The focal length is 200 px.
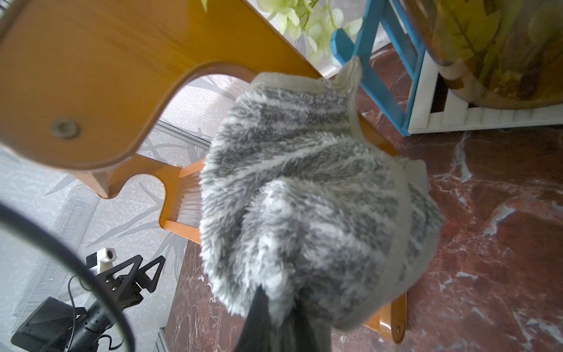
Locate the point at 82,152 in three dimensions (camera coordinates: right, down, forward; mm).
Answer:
(-68, -8, 70)

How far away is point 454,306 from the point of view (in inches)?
7.39

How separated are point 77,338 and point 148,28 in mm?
593

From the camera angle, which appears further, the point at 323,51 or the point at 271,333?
the point at 323,51

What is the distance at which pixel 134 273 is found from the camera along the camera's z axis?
42.9cm

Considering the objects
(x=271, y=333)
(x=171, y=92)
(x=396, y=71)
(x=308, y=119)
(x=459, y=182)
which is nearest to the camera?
(x=271, y=333)

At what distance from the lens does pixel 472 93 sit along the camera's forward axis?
0.636ft

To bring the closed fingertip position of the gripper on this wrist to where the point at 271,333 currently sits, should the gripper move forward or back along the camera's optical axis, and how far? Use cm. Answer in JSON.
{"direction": "back", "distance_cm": 3.3}

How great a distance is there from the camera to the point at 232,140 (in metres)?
0.098

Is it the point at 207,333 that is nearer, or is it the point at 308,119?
the point at 308,119

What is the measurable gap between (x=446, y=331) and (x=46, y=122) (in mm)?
308

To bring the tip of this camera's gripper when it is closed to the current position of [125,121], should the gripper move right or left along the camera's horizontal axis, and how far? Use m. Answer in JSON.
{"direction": "left", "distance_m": 0.058}

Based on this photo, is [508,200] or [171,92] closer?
[171,92]

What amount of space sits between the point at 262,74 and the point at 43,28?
78mm

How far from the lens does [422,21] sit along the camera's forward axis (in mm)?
151

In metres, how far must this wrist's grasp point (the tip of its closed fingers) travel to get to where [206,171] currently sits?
0.064

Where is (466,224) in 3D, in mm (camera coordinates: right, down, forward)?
(191, 44, 197)

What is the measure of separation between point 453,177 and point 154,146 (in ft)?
3.048

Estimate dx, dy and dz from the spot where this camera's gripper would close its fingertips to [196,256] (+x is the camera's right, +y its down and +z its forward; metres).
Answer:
(-0.281, 0.211, 0.605)

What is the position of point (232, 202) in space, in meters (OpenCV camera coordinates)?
(-0.020, 0.011, 0.091)

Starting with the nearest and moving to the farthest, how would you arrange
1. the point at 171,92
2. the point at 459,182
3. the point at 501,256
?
the point at 171,92
the point at 501,256
the point at 459,182

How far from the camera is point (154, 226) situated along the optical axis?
795mm

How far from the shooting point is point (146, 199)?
0.786 metres

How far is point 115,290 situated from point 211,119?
0.546m

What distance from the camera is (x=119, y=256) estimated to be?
719mm

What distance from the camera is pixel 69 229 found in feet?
2.116

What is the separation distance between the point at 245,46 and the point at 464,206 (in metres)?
0.248
